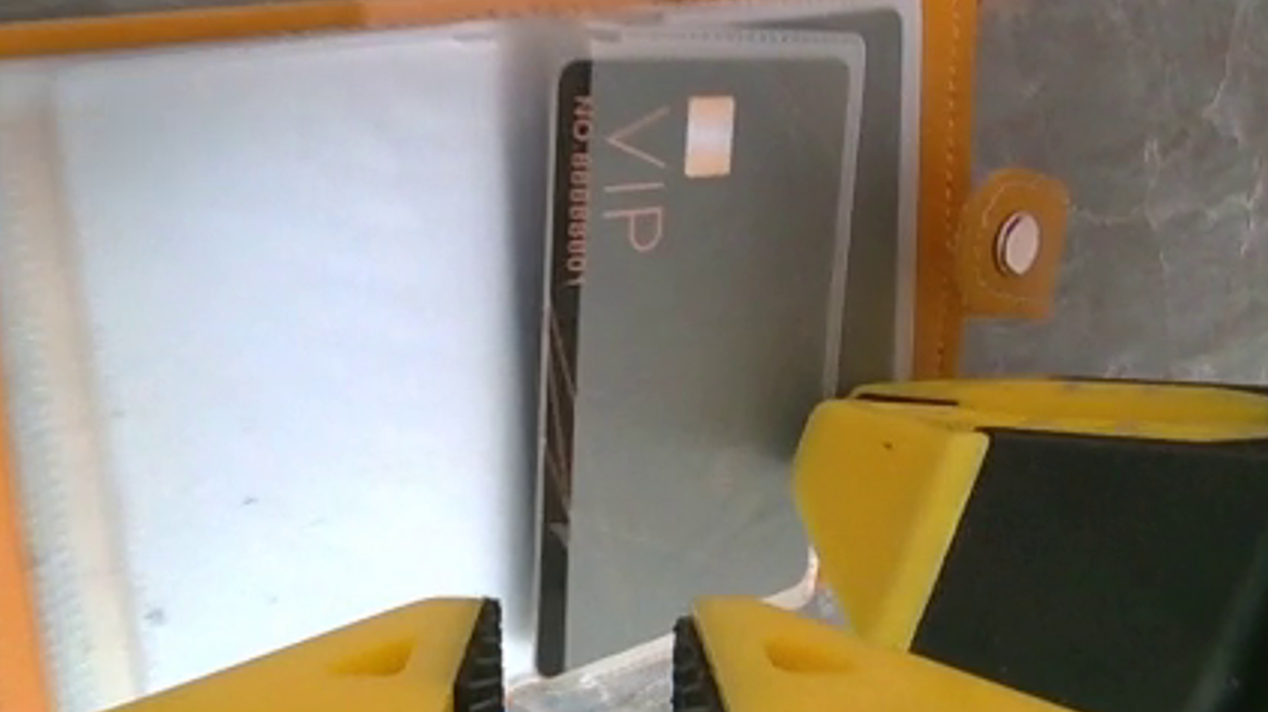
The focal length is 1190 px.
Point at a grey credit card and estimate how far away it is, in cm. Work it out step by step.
Position in the image: (692, 362)
Edges: (671, 620), (713, 32)
Span in pixels = sqrt((713 - 671)**2 + (620 - 32)**2) = 589 px
Actual span ~ 8.9 cm
Distance = focal length * actual span / span in pixels = 1190 * 8.9 / 589 = 18.0 cm
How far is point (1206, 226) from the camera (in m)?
0.237
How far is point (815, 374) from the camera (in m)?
0.188
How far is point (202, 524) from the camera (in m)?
0.145
